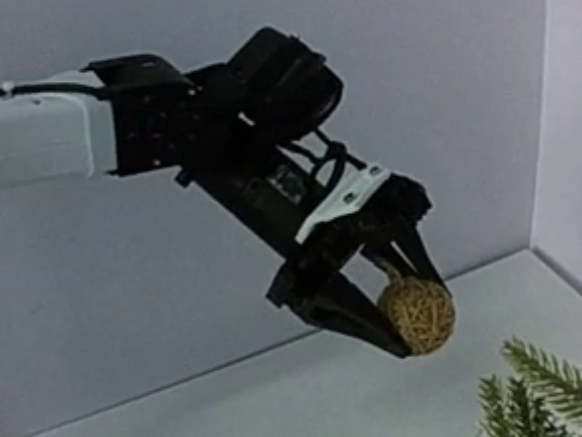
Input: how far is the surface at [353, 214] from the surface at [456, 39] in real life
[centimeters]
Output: 40.6
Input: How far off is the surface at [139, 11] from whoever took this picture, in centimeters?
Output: 57.7
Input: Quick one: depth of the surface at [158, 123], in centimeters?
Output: 41.8
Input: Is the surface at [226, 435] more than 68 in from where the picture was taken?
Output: no
